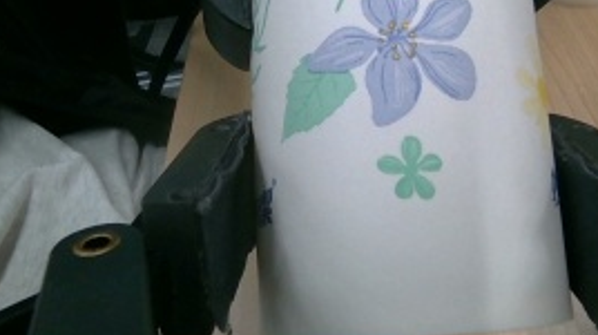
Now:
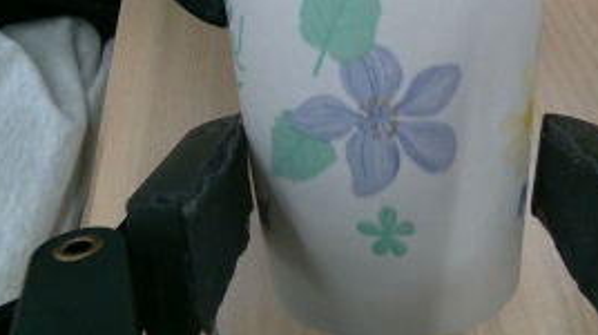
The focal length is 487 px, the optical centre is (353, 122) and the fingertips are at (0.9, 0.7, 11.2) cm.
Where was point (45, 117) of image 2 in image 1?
[105, 215]
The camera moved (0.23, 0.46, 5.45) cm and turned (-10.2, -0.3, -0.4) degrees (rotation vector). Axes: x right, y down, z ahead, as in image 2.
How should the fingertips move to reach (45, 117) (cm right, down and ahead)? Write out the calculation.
Match in image 1: (105, 215)
Lens distortion: small
Corrected for the turn = (105, 215) rotated by (10.2, 0.3, 0.4) degrees = (112, 125)
Shift in x = 112 - 45 = 67 px
Pixels from centre = 112 - 353 = -241 px
Depth = (focal length * move right - pixels from centre * move ahead) / shift = (487 * 0.23 - (-241) * 5.45) / 67 = (112.01 - (-1313.45)) / 67 = 1425.46 / 67 = 21.3 cm
Right of the camera = (x - centre x) * depth / focal length = (45 - 353) * 21.3 / 487 = -13.5 cm
Down from the camera = (y - centre y) * depth / focal length = (117 - 122) * 21.3 / 487 = -0.2 cm
Offset = (right, down, depth) - fingertips = (-13.5, -0.2, 21.3) - (0.9, 0.7, 11.2) = (-14.4, -0.9, 10.1) cm
Between the fingers? no
